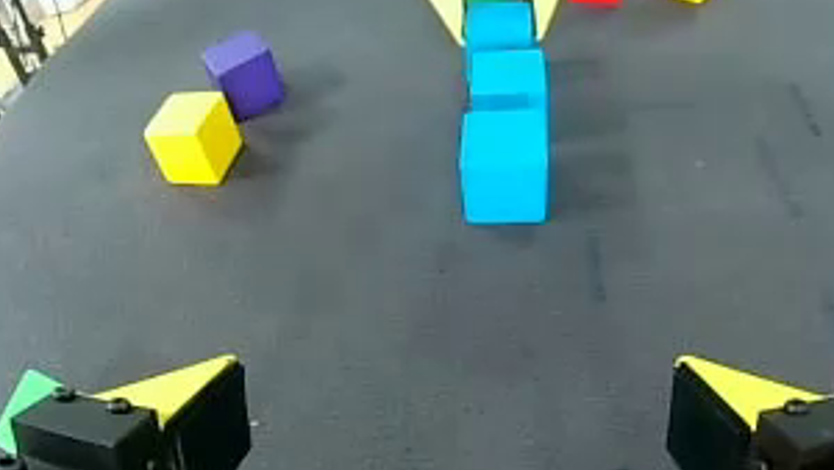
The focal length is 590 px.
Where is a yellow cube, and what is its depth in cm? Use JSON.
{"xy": [193, 137], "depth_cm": 22.6}
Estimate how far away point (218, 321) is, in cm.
19.2
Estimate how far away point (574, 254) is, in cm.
20.4
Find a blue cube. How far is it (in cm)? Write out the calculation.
Pixel: (501, 140)
Endpoints: (503, 112), (503, 223)
Size in pixels = 223 − 112 = 111 px
True size ≈ 4.1 cm
Depth = focal length × true size / size in pixels = 590 × 4.1 / 111 = 21.8 cm
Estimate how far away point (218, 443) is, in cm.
8.5
